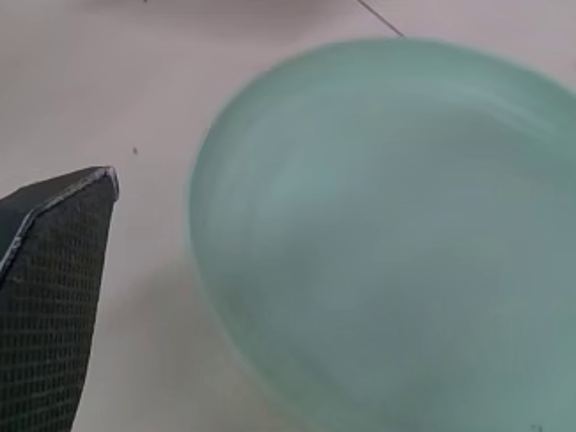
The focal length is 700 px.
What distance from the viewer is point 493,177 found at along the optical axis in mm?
308

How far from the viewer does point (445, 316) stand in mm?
258

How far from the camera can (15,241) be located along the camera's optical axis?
0.233 ft

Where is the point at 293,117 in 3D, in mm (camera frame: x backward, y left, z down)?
(-304, -2, -43)

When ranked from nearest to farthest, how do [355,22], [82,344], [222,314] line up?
[82,344]
[222,314]
[355,22]

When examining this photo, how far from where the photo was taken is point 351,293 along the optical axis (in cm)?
25.7

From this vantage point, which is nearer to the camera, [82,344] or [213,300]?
[82,344]

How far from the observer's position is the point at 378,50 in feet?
1.080

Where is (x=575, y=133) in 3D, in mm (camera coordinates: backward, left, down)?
(-318, -129, -37)

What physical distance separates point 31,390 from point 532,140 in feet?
0.935

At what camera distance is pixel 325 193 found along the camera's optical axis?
0.284 meters

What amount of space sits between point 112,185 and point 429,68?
0.250m

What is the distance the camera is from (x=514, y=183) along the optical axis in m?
0.307

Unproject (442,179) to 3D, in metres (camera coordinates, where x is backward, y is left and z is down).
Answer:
(-0.302, -0.066, -0.016)

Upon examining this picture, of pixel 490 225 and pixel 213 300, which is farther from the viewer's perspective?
pixel 490 225

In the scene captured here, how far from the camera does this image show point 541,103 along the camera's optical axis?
32.5 cm

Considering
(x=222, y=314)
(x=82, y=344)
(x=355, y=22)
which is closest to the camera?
(x=82, y=344)

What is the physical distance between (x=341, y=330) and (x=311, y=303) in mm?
14

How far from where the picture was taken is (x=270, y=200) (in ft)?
0.906

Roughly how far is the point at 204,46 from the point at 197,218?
112mm

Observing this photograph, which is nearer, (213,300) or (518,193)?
(213,300)

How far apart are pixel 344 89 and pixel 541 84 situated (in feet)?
0.312

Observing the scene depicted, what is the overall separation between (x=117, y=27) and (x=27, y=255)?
0.281m
